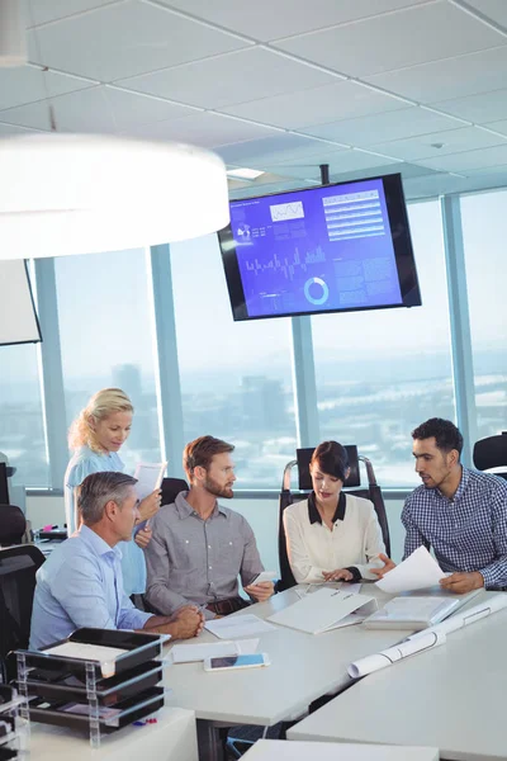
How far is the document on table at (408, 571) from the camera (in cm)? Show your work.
Edge pixels: (381, 591), (430, 553)
Real span across the view ≈ 24.0 cm
Apparent span = √((430 − 381)² + (591 − 553)²) = 62 px
Focal length ≈ 1010 px
Distance = focal length × real span ÷ apparent span = 1010 × 24.0 ÷ 62 = 391.0 cm
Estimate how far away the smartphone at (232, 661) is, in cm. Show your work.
Edge pixels: (204, 664), (268, 659)
Real span across the view ≈ 20.2 cm
Apparent span = √((268 − 204)² + (664 − 659)²) = 64 px
Distance = focal length × real span ÷ apparent span = 1010 × 20.2 ÷ 64 = 318.8 cm
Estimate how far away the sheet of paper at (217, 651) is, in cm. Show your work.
Edge pixels: (167, 654), (257, 648)
Real span across the view ≈ 30.0 cm
Apparent span = √((257 − 167)² + (654 − 648)²) = 90 px
Distance = focal length × real span ÷ apparent span = 1010 × 30.0 ÷ 90 = 336.7 cm
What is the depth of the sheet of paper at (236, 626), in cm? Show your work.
Edge pixels: (207, 630), (270, 623)
Real span across the view ≈ 23.4 cm
Apparent span = √((270 − 207)² + (630 − 623)²) = 63 px
Distance = focal length × real span ÷ apparent span = 1010 × 23.4 ÷ 63 = 375.1 cm
